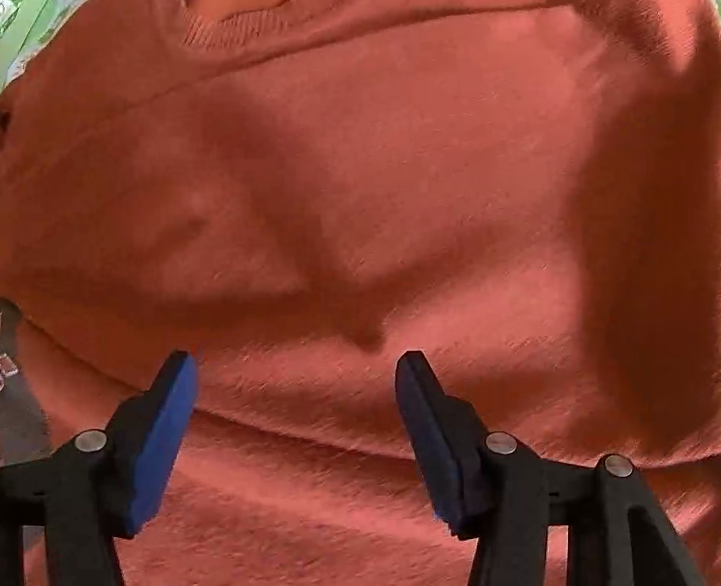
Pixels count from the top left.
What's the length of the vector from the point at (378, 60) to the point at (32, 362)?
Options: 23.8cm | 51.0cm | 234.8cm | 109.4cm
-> 23.8cm
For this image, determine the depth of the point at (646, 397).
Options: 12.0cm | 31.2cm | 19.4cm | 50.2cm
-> 12.0cm
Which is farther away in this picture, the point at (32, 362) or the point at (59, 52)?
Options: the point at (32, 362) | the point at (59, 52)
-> the point at (59, 52)
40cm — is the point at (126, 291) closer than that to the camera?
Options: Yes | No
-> Yes
